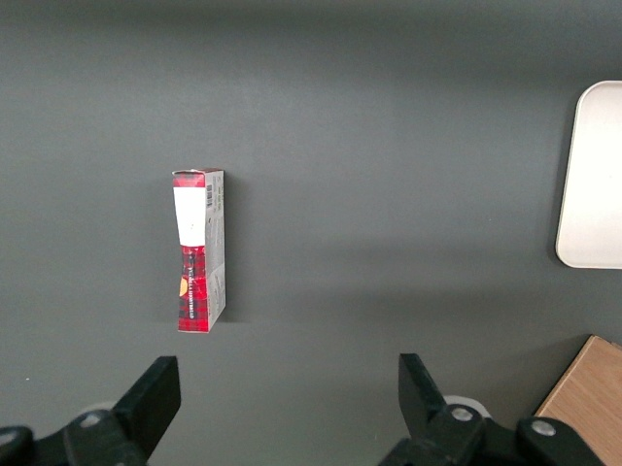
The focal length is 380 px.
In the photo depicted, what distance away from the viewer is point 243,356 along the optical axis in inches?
22.46

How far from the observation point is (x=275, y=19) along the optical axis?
0.48 m

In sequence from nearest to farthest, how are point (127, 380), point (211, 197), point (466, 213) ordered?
point (211, 197) → point (466, 213) → point (127, 380)

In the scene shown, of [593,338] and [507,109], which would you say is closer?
[507,109]

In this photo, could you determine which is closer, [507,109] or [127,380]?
[507,109]

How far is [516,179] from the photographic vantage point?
1.728ft

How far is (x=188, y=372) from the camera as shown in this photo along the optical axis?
0.59 m

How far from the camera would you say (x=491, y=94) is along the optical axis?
50.4cm

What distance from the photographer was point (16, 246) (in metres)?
0.53

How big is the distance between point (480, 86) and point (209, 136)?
370mm

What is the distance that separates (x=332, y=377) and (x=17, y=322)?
47.7 cm

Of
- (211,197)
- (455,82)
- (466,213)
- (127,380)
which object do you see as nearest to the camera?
(211,197)

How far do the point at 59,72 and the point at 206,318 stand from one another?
1.233 feet

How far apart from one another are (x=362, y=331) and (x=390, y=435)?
204mm

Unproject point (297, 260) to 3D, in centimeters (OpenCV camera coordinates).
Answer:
(-2.3, 3.3, 54.5)

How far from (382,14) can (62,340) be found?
2.120ft

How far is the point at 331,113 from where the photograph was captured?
1.662ft

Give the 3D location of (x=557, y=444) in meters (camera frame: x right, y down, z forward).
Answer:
(0.057, 0.048, 0.087)

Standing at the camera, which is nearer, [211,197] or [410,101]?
[211,197]

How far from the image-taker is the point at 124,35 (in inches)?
19.05

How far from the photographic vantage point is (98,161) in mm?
512

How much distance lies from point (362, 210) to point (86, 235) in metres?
0.39

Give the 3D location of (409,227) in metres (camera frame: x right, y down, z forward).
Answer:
(0.137, -0.015, 0.537)
